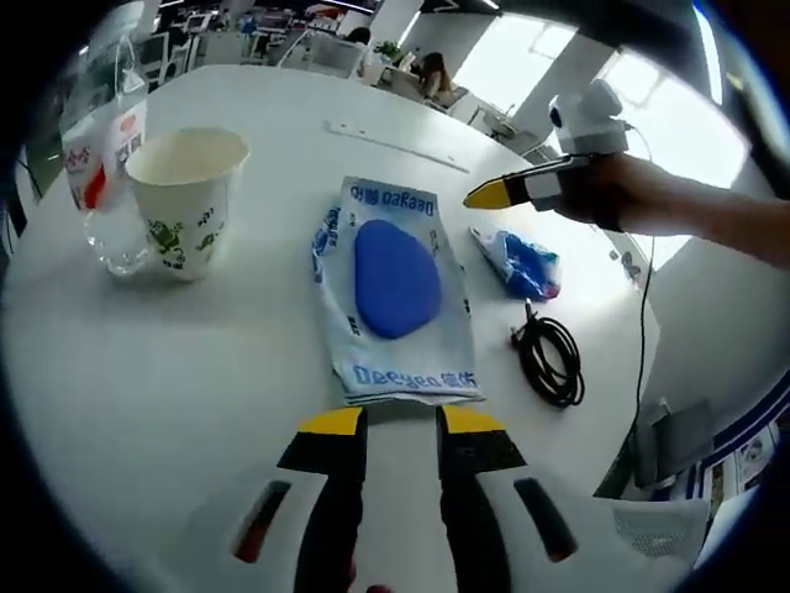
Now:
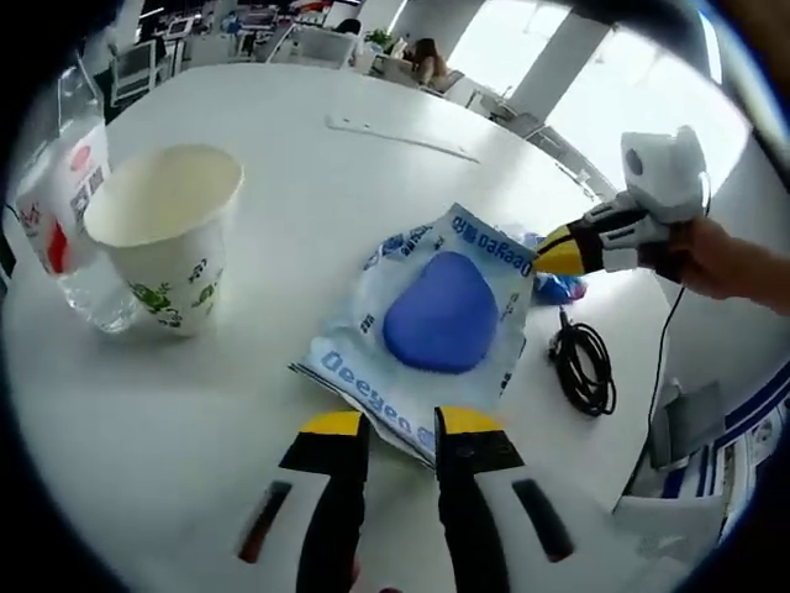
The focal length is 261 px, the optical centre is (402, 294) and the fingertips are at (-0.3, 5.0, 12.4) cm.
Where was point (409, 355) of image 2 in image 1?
[374, 319]
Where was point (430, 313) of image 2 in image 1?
[385, 277]
